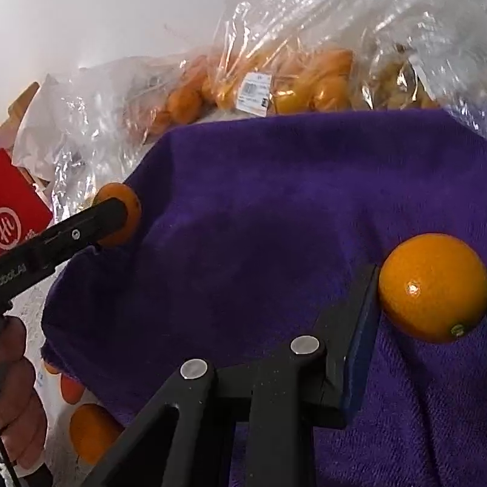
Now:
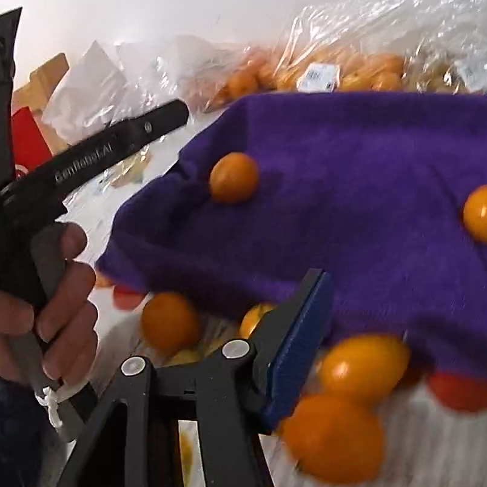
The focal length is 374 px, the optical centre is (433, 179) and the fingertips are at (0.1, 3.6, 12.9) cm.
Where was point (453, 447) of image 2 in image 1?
out of view
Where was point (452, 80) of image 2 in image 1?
[408, 83]
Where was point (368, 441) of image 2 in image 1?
out of view
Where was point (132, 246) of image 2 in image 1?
[61, 341]
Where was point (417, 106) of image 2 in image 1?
[358, 131]
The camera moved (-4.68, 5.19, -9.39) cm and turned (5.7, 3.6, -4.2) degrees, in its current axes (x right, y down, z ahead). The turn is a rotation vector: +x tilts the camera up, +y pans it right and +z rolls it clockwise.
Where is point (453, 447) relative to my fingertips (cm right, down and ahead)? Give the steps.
In image 1: out of view, so can't triangulate
Depth by eye ≈ 13.5 cm
Right of the camera ≈ 0.9 cm
Down from the camera ≈ 11.9 cm
Offset = (right, down, depth) - fingertips = (0.9, 11.9, 13.5) - (0.1, 3.6, 12.9) = (0.8, 8.3, 0.6) cm
Between the fingers? no
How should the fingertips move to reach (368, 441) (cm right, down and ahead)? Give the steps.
In image 1: out of view, so can't triangulate
Depth by eye ≈ 11.7 cm
Right of the camera ≈ -2.5 cm
Down from the camera ≈ 10.1 cm
Offset = (right, down, depth) - fingertips = (-2.5, 10.1, 11.7) - (0.1, 3.6, 12.9) = (-2.6, 6.5, -1.2) cm
Between the fingers? no
